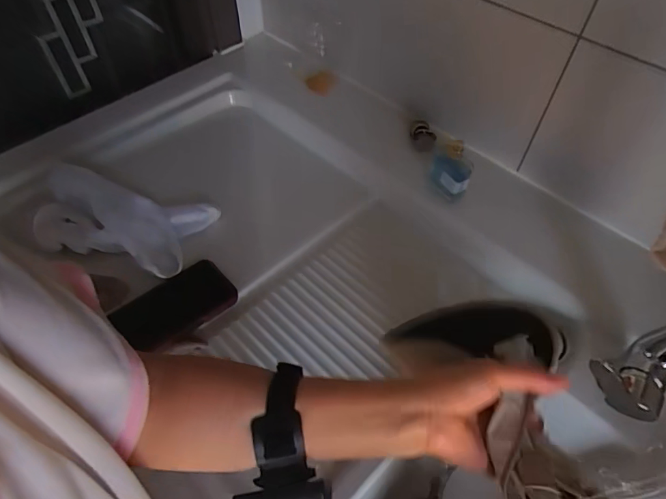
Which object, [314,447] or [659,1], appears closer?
[314,447]

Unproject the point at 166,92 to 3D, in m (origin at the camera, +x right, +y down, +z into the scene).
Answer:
(-0.288, -0.272, 0.767)

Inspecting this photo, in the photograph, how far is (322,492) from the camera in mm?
321

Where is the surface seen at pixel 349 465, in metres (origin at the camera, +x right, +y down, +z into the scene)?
(0.016, 0.211, 0.431)

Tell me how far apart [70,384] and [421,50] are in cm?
63.3

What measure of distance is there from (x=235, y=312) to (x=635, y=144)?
20.25 inches

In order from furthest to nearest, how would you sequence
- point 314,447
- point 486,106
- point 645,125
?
point 486,106 > point 645,125 > point 314,447

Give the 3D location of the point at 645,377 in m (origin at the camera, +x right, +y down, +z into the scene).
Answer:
(0.290, 0.119, 0.411)

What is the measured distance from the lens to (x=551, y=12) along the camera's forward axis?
52.2 centimetres

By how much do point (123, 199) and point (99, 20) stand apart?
1.027ft

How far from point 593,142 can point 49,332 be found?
0.600m

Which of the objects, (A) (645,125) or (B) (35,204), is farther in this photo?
(B) (35,204)

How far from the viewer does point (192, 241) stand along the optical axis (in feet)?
2.242

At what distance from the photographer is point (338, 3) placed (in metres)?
0.700

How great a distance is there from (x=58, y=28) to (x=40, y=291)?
588mm

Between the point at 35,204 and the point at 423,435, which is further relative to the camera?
the point at 35,204

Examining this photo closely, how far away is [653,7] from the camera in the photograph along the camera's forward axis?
50.7cm

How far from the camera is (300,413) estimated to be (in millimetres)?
322

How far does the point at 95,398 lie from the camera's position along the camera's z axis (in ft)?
0.899

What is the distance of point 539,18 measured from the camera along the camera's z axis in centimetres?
53.4

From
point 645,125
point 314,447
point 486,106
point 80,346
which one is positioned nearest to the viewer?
point 80,346

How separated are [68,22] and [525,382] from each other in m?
0.770

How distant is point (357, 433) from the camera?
1.061ft
